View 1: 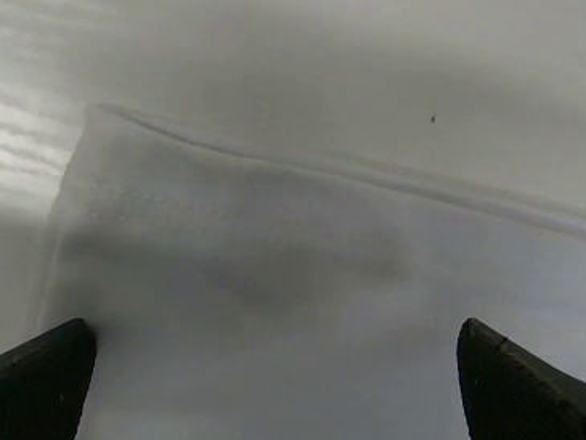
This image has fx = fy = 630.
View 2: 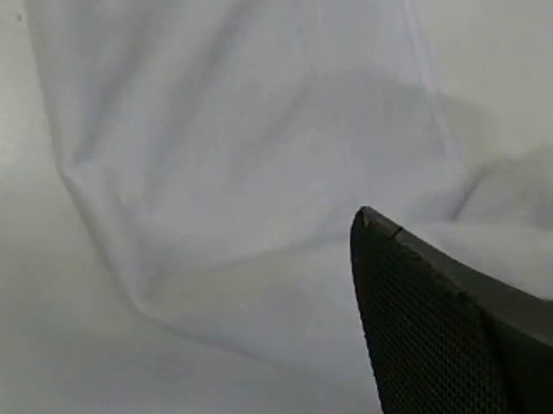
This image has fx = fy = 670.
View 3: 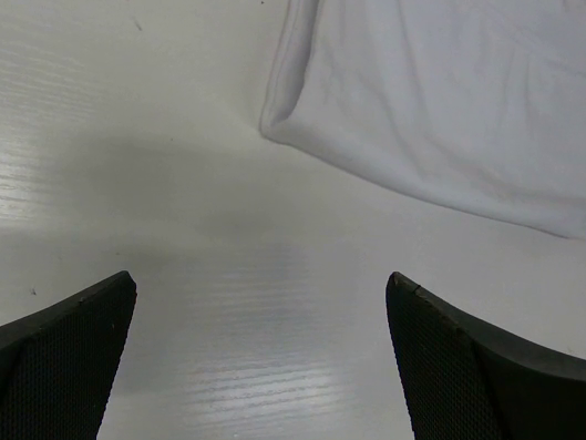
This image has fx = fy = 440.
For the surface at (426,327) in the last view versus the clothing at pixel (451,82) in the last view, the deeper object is the clothing at pixel (451,82) in the last view.
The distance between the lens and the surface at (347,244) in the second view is 34.9 centimetres.
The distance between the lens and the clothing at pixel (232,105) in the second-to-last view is 31.8 centimetres.
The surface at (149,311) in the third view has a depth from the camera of 20.4 centimetres.
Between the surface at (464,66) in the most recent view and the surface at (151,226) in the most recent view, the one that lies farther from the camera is the surface at (464,66) in the most recent view.
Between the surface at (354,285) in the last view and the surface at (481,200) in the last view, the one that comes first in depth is the surface at (354,285) in the last view.
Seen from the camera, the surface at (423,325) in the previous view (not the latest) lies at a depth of 10.9 centimetres.
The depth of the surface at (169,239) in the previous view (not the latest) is 30.6 centimetres.
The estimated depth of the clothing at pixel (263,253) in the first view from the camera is 15.9 centimetres.
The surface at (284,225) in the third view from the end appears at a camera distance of 16.0 centimetres.
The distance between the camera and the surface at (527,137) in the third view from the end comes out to 17.4 centimetres.
